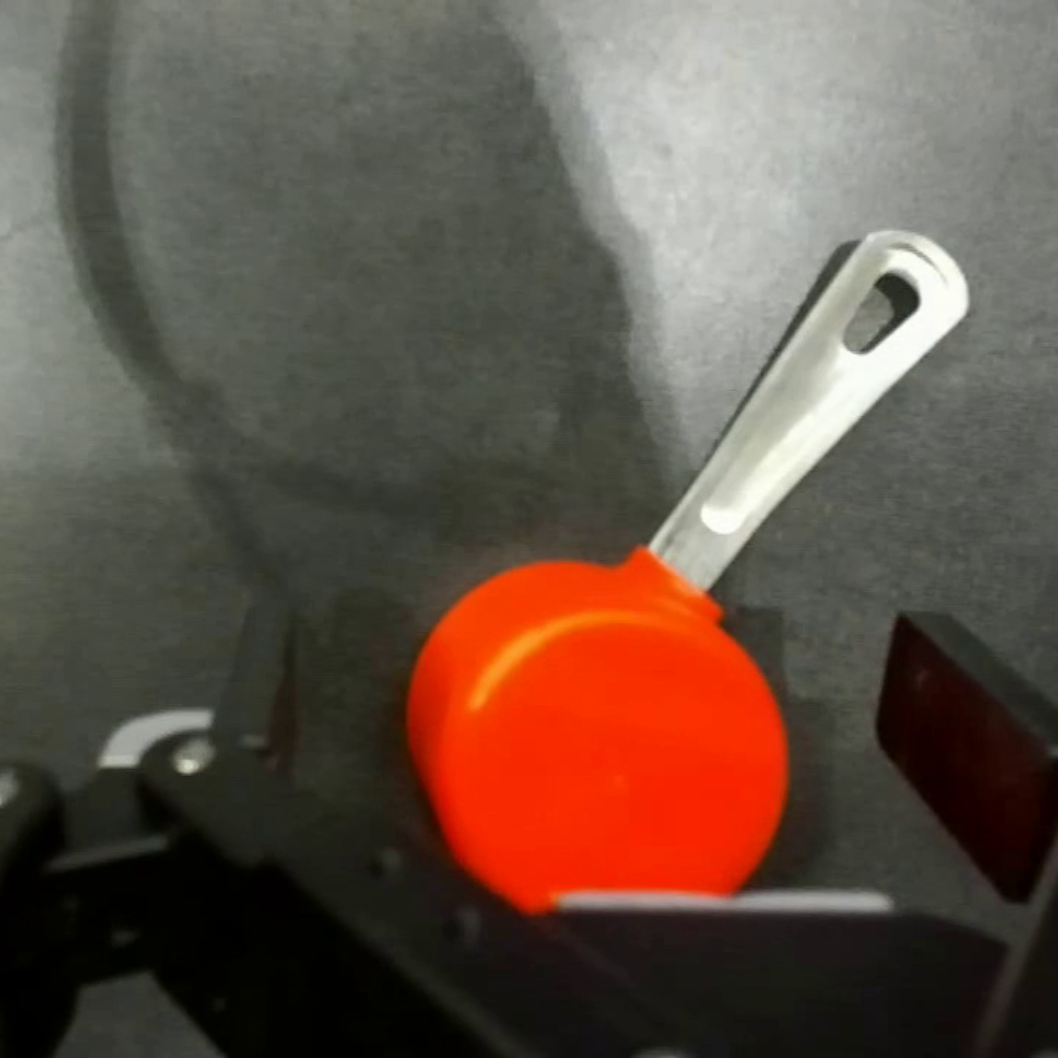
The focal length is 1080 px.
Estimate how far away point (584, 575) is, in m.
0.171
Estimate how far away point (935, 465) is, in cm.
18.5
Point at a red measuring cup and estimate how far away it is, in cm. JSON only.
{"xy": [592, 714], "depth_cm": 14.8}
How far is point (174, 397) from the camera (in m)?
0.178
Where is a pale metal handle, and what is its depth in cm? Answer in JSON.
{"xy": [828, 379], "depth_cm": 18.1}
